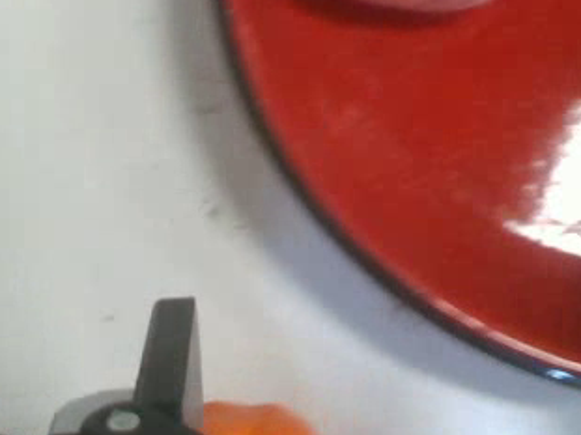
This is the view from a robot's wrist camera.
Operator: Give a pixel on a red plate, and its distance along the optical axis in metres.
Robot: (421,165), 0.31 m
